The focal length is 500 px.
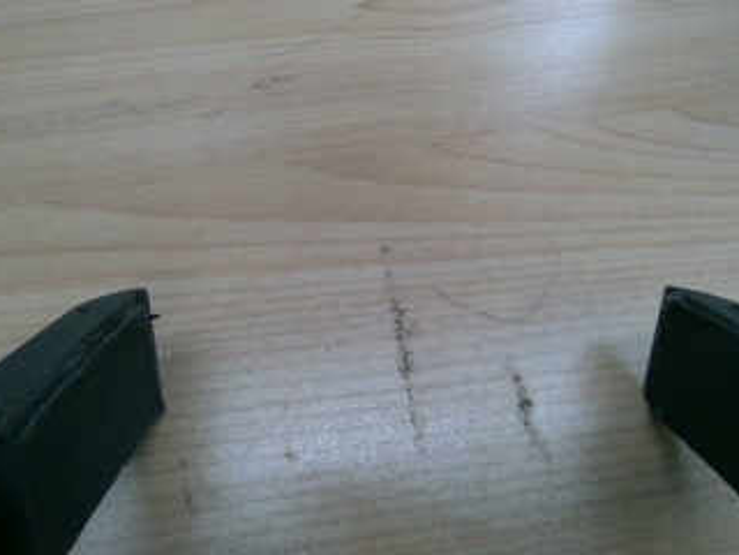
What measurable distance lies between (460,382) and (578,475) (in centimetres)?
2.6

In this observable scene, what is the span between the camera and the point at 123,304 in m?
0.074

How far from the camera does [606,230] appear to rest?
4.46 inches

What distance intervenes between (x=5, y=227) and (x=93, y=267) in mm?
25

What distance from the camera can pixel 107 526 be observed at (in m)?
0.085

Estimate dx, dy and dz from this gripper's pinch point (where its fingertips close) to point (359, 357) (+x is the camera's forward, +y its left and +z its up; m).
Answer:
(-0.014, 0.007, -0.008)

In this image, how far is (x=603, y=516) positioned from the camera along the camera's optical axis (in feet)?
0.289

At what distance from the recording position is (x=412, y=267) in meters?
0.108

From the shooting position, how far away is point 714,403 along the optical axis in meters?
0.074

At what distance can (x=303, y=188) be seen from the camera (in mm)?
117

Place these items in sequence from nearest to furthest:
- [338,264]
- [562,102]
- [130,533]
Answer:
[130,533]
[338,264]
[562,102]

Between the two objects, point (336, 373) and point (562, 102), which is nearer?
point (336, 373)

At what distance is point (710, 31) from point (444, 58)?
0.247ft

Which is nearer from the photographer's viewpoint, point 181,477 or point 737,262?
point 181,477

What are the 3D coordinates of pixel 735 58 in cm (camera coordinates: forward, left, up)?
(13.8, -9.8, 5.9)

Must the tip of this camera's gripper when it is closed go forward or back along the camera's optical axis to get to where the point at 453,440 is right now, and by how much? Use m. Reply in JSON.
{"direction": "back", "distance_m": 0.021}

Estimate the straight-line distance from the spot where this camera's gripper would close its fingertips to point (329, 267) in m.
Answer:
0.018

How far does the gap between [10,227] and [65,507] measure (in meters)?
0.078

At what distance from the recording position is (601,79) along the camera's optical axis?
0.438 ft

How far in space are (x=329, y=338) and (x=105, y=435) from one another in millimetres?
45

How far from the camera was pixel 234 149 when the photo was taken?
121mm

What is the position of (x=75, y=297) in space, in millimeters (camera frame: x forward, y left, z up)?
(103, 62, -4)

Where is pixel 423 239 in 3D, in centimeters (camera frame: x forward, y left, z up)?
(11.1, -1.2, 0.8)

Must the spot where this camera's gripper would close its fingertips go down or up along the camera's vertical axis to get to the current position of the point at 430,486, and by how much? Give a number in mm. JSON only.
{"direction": "down", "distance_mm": 30}

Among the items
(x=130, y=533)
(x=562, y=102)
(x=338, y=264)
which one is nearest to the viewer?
(x=130, y=533)
